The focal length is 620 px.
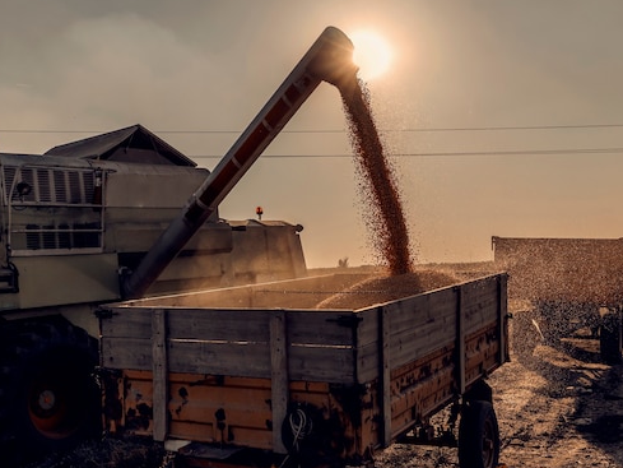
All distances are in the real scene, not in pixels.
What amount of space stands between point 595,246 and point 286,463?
12.1 m

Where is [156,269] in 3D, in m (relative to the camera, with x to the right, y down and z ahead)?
(-2.19, 0.50, 8.74)

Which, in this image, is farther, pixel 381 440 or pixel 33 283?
pixel 33 283

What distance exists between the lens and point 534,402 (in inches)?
413

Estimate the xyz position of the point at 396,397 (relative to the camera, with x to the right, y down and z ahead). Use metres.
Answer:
(0.60, 1.15, 4.33)

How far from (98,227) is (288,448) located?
5.96m

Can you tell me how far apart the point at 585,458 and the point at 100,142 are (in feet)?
28.1

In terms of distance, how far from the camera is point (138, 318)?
4657 millimetres

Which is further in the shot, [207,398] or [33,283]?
[33,283]

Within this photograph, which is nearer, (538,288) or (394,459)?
(394,459)

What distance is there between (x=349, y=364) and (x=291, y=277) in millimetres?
7993

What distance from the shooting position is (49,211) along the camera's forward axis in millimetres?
8425

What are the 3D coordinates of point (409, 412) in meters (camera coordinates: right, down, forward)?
(0.73, 1.33, 4.58)

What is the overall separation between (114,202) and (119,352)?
15.9ft

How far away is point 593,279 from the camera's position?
13.8 meters

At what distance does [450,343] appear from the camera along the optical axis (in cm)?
552

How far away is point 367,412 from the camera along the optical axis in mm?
3849

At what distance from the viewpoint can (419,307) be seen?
4767 millimetres

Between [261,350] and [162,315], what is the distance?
85 centimetres

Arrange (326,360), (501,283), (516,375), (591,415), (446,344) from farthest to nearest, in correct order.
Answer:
1. (516,375)
2. (591,415)
3. (501,283)
4. (446,344)
5. (326,360)

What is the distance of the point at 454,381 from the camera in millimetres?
5657

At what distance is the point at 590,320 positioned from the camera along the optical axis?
13.5 meters

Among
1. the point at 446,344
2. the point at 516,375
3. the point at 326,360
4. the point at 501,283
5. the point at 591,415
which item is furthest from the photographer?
the point at 516,375
